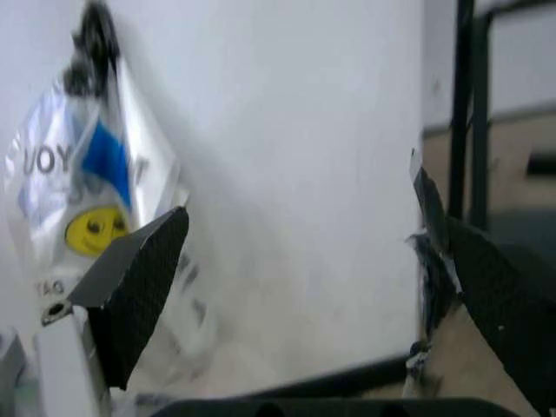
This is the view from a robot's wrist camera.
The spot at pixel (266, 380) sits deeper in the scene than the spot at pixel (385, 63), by 10.7 centimeters.
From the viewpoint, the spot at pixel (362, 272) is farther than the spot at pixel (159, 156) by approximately 16.5 centimeters.
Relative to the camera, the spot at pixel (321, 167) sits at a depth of 50.6 centimeters.
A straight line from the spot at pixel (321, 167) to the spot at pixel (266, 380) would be 34.9 centimeters long.
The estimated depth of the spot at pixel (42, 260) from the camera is 41.2 centimeters.
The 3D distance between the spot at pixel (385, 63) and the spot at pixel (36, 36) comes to 54.5 centimeters.
